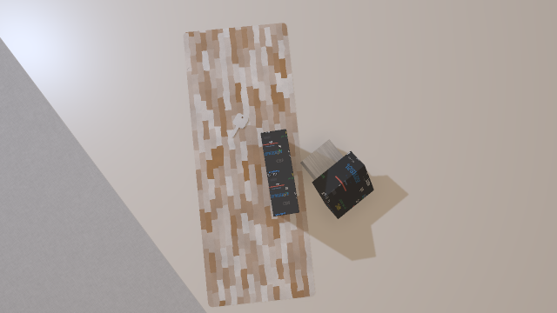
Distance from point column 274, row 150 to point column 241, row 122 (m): 0.21 metres
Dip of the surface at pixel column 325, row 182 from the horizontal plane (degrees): 30 degrees
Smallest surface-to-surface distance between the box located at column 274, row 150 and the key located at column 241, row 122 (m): 0.05 metres
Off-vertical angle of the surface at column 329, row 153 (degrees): 90 degrees
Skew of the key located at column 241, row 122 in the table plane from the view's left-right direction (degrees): 60 degrees
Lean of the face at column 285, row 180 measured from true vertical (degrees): 90 degrees
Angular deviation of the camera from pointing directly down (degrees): 4 degrees
